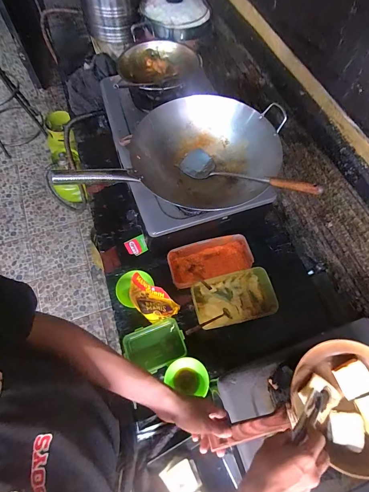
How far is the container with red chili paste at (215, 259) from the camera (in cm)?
89.1
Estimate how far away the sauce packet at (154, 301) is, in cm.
72.8
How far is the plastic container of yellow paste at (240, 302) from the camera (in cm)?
82.7
